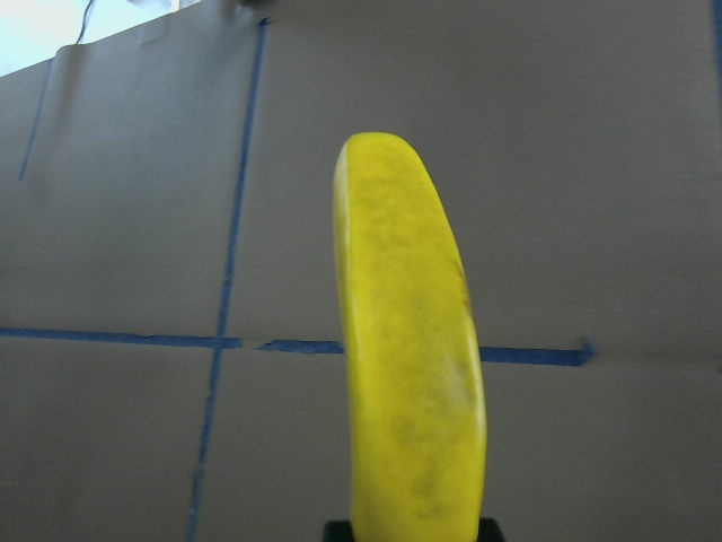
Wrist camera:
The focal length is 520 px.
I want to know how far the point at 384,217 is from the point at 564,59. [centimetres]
32.1 centimetres.

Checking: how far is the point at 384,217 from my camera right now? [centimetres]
13.7 centimetres.

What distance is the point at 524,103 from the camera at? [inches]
15.4 inches.

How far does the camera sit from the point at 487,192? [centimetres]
38.8 centimetres.

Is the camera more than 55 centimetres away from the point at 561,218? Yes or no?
No.

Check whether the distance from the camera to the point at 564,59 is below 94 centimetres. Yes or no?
Yes.

